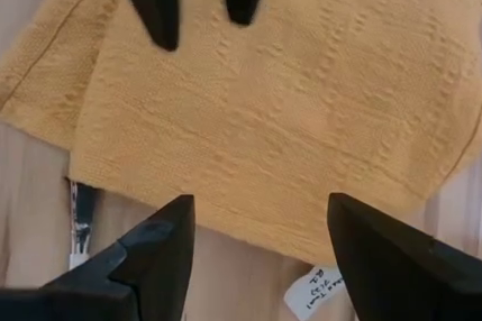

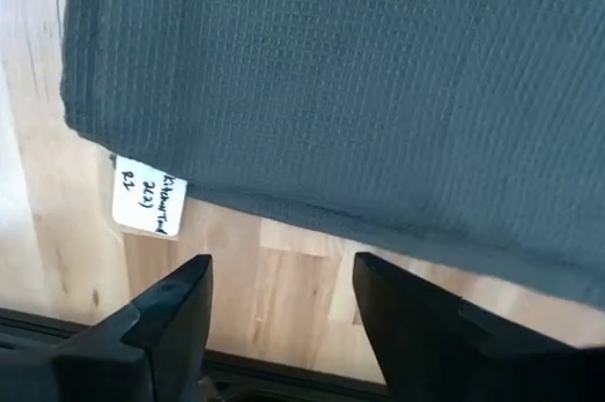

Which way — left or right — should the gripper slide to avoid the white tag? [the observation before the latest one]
left
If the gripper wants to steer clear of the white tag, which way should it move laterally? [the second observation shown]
right
